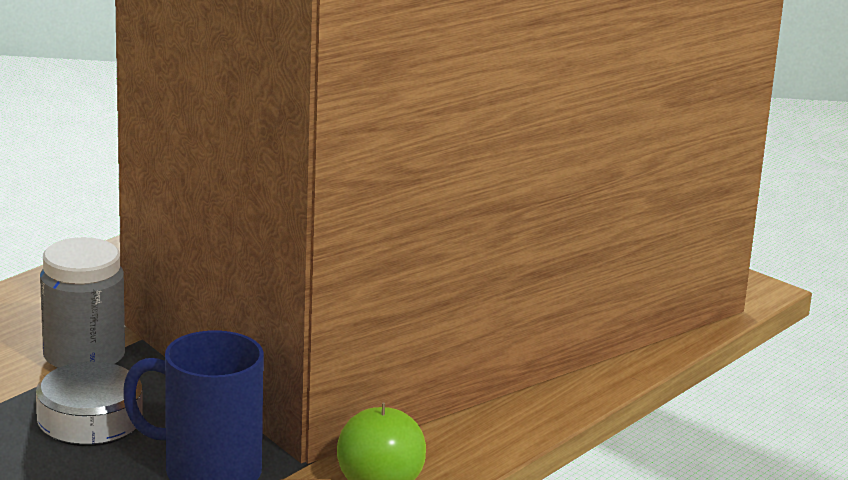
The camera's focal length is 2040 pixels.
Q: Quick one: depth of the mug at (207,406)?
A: 154 centimeters
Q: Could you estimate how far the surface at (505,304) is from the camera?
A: 169 centimeters
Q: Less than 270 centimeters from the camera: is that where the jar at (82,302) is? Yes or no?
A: Yes
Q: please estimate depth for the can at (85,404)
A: 162 centimeters
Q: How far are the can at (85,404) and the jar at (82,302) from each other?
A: 11 centimeters
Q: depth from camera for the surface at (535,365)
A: 175 centimeters
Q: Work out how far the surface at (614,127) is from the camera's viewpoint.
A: 170 centimeters
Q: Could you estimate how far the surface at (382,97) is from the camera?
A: 153 centimeters
